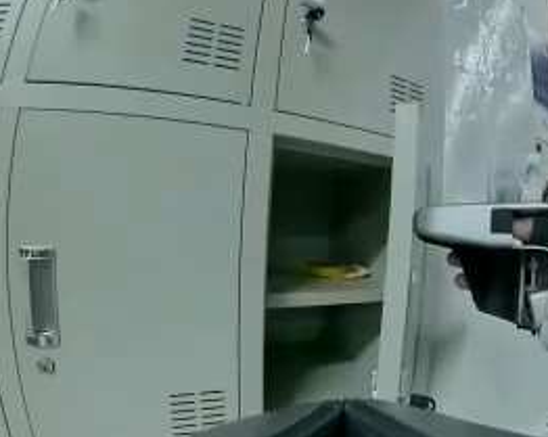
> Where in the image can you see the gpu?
I don't see the gpu anywhere in the frame.
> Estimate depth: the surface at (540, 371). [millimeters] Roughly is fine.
483 mm or so.
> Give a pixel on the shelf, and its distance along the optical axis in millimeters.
(329, 289), 508 mm
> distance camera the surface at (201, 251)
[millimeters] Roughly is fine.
365 mm or so.
